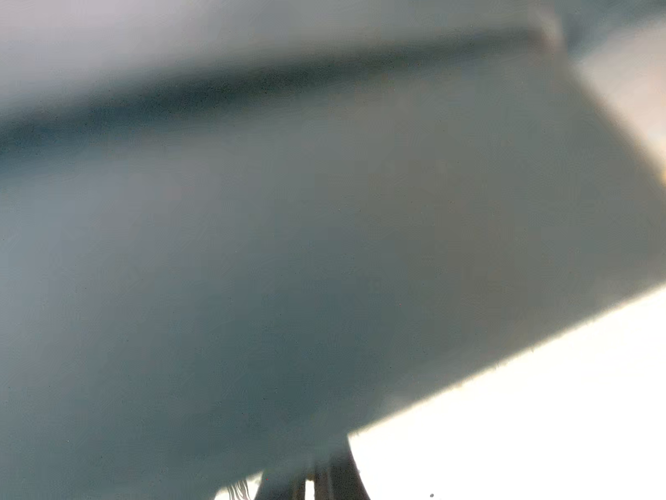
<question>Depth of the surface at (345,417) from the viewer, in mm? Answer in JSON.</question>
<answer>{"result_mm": 83}</answer>
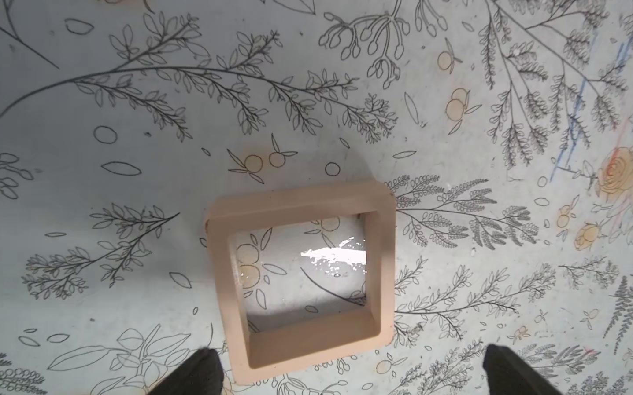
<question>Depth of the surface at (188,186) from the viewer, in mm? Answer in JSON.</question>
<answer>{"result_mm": 117}</answer>
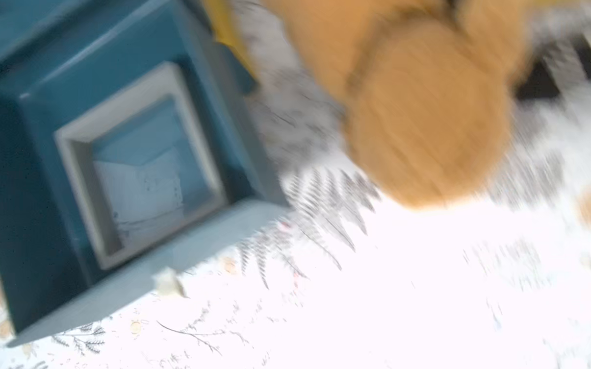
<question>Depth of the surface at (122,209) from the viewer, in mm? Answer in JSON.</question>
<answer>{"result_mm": 282}</answer>
